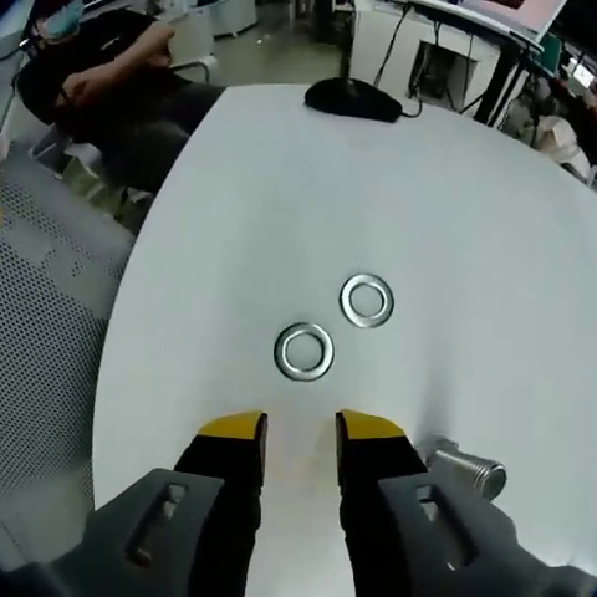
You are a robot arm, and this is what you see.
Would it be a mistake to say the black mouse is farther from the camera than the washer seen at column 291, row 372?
No
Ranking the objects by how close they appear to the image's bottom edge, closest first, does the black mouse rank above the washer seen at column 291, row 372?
No
